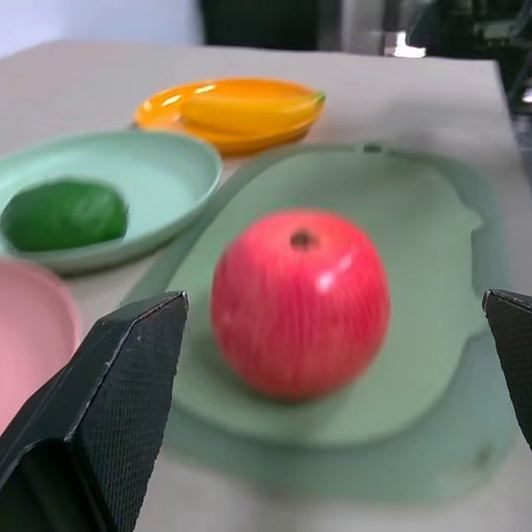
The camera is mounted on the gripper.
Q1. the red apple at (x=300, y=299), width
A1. ~2.8 inches.

